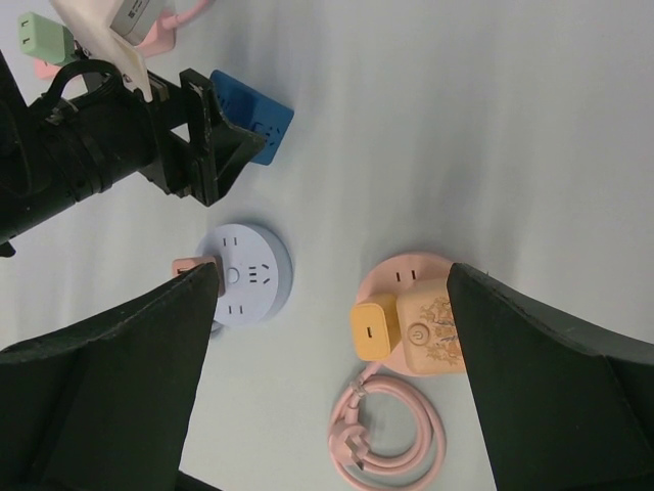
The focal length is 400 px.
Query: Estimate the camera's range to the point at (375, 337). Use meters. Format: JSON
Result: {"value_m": 0.292}
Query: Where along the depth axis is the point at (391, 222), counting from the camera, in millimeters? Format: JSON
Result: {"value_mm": 348}
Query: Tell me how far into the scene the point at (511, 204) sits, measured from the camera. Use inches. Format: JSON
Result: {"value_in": 12.2}
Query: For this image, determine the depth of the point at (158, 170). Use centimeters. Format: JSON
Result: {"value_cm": 28.3}
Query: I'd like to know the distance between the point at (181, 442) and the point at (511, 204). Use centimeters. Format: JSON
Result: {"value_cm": 28.1}
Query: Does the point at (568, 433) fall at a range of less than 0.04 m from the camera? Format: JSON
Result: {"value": false}
